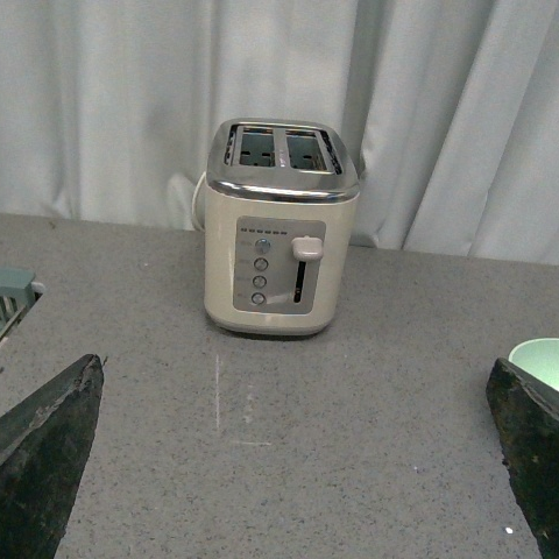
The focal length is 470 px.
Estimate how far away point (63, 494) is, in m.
0.083
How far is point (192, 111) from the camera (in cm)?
66.5
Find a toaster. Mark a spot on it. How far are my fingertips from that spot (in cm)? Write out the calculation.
Where the fingertips would meet: at (294, 370), depth ≈ 10.2 cm
Toaster: at (283, 183), depth ≈ 42.6 cm
Ahead = object depth - fingertip depth = 42.6 - 10.2 = 32.4 cm
Right of the fingertips ≈ 2.3 cm
Down from the fingertips ≈ -11.3 cm
Straight-line distance = sqrt(ahead^2 + right^2 + down^2) = sqrt(32.4^2 + 2.3^2 + (-11.3)^2) = 34.4 cm
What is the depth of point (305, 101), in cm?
60.6
